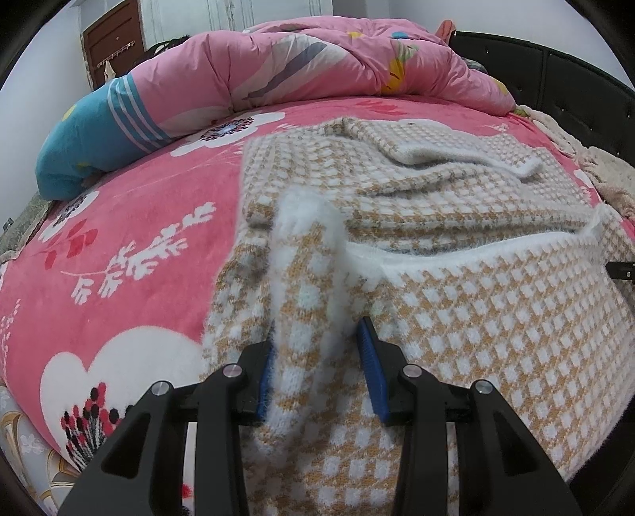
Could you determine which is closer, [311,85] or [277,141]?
[277,141]

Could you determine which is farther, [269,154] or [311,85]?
[311,85]

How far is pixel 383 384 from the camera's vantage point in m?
0.075

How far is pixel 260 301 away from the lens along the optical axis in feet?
0.395

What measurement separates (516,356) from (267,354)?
127mm

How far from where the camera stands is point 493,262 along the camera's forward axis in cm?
12.9

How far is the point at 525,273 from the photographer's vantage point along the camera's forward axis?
11.8cm

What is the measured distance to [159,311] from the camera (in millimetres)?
141

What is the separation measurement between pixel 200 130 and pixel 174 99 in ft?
0.420

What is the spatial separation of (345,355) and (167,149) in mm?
585

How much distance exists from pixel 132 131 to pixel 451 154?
608mm

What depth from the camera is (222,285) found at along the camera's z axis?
12.5 cm

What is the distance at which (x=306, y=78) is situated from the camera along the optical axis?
48.2 cm

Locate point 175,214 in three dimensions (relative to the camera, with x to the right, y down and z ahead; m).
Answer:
(-0.147, -0.055, 0.217)

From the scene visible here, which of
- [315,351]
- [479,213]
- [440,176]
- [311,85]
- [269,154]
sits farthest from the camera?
[311,85]

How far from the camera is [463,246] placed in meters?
0.144

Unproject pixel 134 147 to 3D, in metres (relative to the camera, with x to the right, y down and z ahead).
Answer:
(-0.437, -0.286, 0.406)
